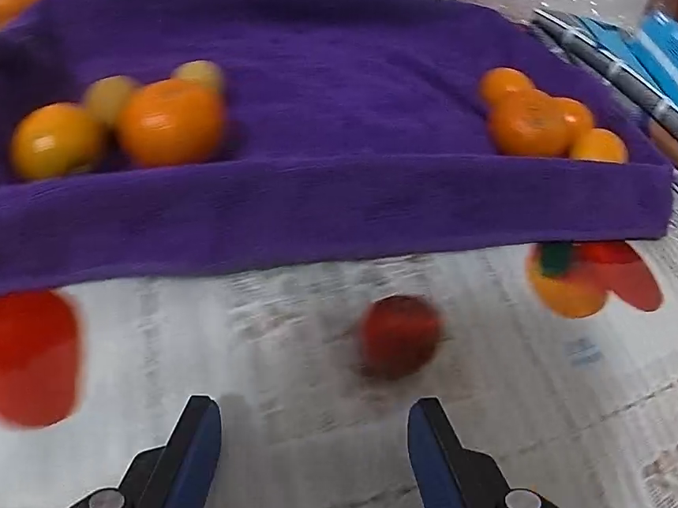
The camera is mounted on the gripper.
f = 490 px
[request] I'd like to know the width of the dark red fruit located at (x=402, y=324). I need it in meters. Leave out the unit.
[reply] 0.02
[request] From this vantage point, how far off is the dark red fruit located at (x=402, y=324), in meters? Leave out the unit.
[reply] 0.13
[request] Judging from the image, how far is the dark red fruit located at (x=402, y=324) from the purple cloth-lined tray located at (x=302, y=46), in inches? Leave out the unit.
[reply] 9
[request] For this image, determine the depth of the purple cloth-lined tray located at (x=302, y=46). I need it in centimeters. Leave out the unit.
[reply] 28
